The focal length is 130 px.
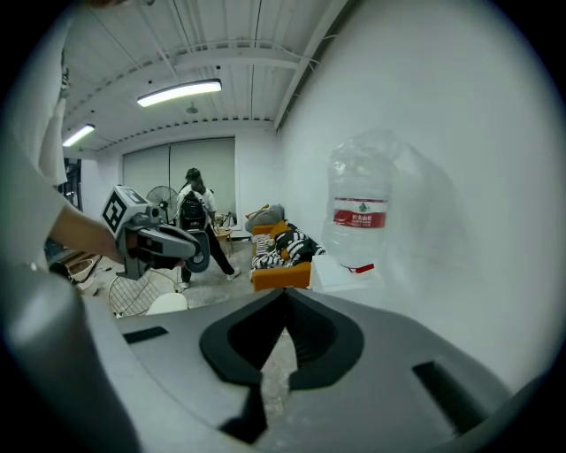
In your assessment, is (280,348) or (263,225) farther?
(263,225)

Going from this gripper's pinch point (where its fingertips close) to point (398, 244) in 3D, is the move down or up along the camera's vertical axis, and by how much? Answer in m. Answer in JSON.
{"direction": "down", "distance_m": 0.042}

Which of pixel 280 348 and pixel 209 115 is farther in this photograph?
pixel 209 115

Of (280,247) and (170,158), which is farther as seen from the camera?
(170,158)

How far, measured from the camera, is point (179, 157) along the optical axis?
265.2 centimetres

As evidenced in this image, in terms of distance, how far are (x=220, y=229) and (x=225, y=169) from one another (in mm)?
1480

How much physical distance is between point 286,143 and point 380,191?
7.819 ft

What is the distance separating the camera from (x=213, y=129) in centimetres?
250.4

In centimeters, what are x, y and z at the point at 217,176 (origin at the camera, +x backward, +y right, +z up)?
(-295.2, -156.8, 117.3)

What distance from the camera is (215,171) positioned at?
9.541ft

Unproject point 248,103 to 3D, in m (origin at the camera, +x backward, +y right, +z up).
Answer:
(-1.946, -0.646, 2.255)

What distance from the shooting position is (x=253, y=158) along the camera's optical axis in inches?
111.71

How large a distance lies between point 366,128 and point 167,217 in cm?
362.9

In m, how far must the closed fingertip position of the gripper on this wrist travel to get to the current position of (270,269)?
1.092

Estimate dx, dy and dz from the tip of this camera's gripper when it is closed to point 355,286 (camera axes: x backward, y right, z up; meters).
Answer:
(-0.361, 0.299, -0.192)

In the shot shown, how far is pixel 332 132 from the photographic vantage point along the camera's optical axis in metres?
0.954

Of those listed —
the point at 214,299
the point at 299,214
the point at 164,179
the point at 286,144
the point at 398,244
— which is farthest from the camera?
the point at 164,179

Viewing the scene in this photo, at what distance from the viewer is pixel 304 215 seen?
1754mm

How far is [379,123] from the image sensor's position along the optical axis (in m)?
0.521

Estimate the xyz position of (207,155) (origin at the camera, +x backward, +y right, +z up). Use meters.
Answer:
(-2.779, -1.827, 1.690)

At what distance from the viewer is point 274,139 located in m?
2.780

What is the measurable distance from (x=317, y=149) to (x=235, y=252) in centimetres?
234.5

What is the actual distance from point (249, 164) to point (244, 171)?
203 mm

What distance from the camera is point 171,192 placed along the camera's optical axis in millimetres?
2783

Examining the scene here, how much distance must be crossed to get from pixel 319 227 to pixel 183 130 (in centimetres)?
370.1

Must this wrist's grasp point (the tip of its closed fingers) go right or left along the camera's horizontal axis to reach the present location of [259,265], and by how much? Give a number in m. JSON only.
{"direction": "left", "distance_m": 0.239}

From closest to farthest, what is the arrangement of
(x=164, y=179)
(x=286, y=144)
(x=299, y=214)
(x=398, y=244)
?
(x=398, y=244), (x=299, y=214), (x=286, y=144), (x=164, y=179)
